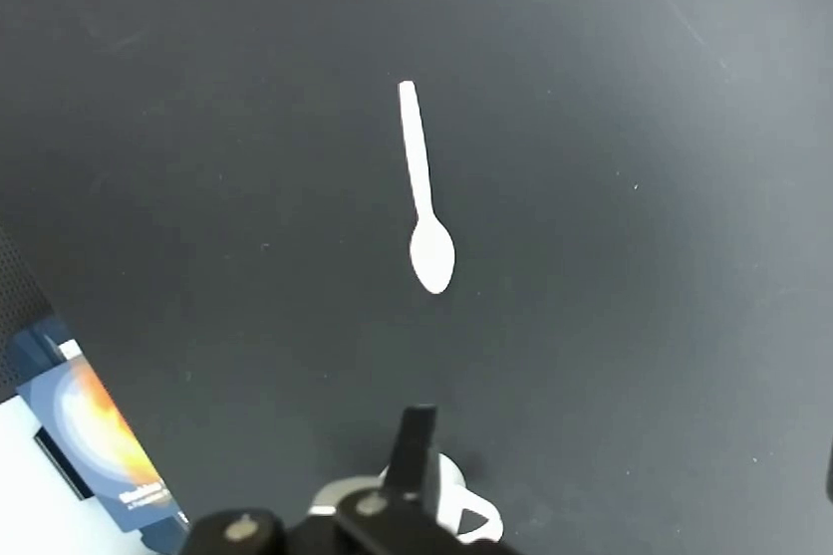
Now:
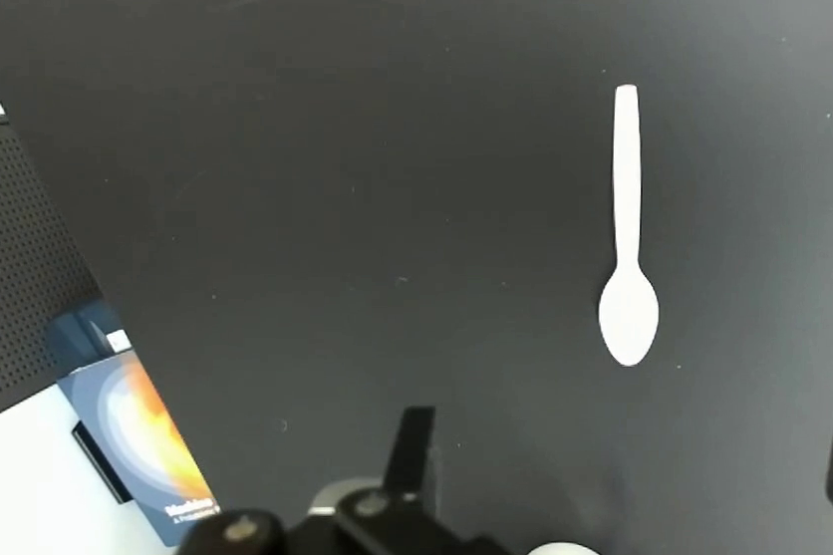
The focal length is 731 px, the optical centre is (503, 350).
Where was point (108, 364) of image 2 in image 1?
[60, 369]
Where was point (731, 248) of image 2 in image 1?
[500, 198]
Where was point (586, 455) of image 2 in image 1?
[422, 375]
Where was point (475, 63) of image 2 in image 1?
[297, 76]
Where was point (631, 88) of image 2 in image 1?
[409, 83]
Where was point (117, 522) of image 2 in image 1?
[80, 518]
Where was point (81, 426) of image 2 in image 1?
[42, 432]
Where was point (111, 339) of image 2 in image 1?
[63, 349]
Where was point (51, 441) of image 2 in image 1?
[15, 447]
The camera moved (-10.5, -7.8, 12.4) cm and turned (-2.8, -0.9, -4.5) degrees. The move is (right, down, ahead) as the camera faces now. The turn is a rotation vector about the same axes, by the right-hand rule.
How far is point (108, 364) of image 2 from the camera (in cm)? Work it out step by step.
In image 1: (60, 369)
Lens distortion: small
Corrected for the turn = (60, 369) rotated by (2.8, 0.9, 4.5) degrees = (76, 299)
Shift in y = 299 − 364 = -65 px
Pixels from centre = 299 − 350 = -51 px
Depth = (focal length × move down − pixels from centre × move ahead) ÷ shift = (731 × (-7.8) − (-51) × 12.4) ÷ (-65) = (-5701.8 − (-632.4)) ÷ (-65) = -5069.4 ÷ (-65) = 78.0 cm
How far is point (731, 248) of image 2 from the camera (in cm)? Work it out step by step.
In image 1: (500, 198)
Lens distortion: small
Corrected for the turn = (500, 198) rotated by (2.8, 0.9, 4.5) degrees = (525, 161)
Shift in x = 525 − 731 = -206 px
Pixels from centre = 525 − 503 = 22 px
Depth = (focal length × move right − pixels from centre × move ahead) ÷ shift = (731 × (-10.5) − 22 × 12.4) ÷ (-206) = (-7675.5 − 272.8) ÷ (-206) = -7948.3 ÷ (-206) = 38.6 cm
